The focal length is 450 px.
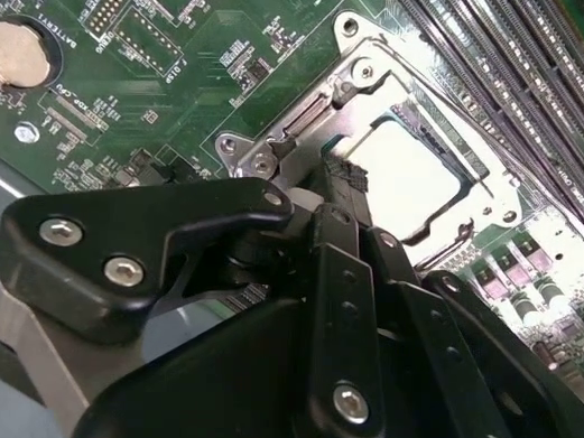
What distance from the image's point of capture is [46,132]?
0.510 ft

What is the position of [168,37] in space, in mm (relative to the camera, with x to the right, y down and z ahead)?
(-39, -57, 139)

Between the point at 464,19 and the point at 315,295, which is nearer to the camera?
the point at 315,295

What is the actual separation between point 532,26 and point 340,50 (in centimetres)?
5.9

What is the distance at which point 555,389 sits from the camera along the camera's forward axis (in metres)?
0.09

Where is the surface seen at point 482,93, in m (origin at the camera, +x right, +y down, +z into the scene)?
(0.063, -0.042, 0.145)

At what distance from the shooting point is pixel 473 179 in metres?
0.15

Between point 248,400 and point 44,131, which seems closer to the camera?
point 248,400

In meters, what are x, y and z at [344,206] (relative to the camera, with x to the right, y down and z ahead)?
(0.015, -0.004, 0.131)

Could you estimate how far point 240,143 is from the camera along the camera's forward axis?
0.15 m

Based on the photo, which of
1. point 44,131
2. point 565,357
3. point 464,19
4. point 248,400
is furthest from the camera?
point 565,357

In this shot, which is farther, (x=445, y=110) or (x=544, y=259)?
(x=544, y=259)

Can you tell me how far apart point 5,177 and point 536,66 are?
0.19 meters

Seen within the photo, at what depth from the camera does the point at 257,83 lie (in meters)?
0.15

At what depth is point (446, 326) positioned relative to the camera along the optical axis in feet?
0.30

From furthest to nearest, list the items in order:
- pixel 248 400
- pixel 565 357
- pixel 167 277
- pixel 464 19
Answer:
1. pixel 565 357
2. pixel 464 19
3. pixel 167 277
4. pixel 248 400

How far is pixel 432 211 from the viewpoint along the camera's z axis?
0.523ft

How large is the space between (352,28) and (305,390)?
113mm

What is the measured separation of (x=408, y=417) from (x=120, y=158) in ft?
0.43

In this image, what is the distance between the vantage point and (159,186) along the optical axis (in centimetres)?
9.5

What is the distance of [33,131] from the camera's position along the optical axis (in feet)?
0.51

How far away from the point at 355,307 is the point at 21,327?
2.22 inches

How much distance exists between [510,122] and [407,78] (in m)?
0.04
